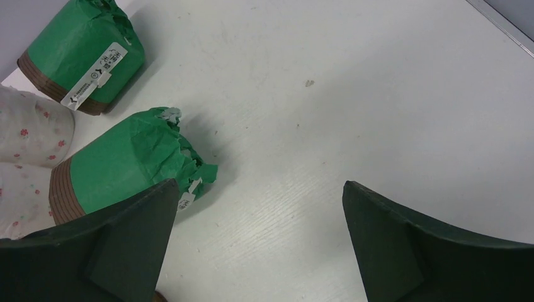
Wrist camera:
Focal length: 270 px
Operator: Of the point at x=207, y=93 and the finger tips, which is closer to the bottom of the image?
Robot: The finger tips are closer to the bottom edge than the point at x=207, y=93.
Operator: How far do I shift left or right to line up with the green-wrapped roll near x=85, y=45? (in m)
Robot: Around 0.215 m to the left.
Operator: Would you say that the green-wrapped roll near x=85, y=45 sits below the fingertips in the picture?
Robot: No.
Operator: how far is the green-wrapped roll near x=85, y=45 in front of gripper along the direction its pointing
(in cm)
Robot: 22.8 cm more.
